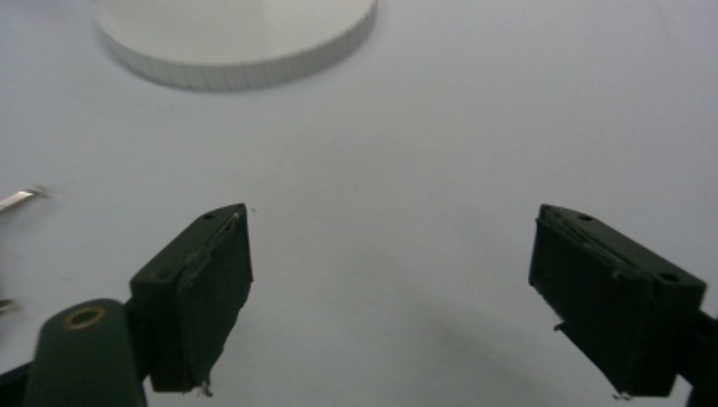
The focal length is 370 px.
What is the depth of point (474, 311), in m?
0.130
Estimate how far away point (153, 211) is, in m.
0.150
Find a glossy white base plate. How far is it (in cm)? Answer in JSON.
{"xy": [198, 44], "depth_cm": 19.0}
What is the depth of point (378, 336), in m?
0.125
